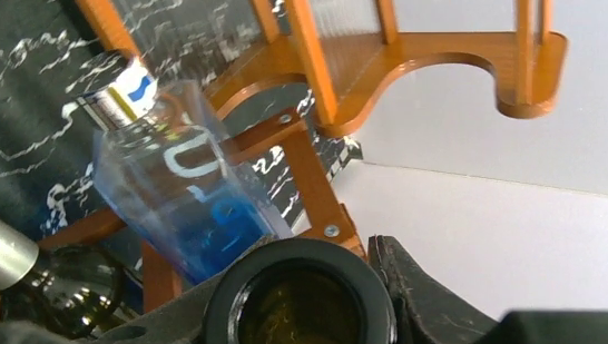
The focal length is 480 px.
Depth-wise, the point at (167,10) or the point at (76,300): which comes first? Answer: point at (76,300)
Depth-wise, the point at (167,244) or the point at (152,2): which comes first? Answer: point at (167,244)
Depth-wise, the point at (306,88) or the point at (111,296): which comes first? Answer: point at (111,296)
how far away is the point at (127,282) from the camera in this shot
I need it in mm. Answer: 296
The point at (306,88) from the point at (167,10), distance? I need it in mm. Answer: 229
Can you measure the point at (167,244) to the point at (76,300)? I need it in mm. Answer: 62
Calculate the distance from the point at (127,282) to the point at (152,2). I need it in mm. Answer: 235
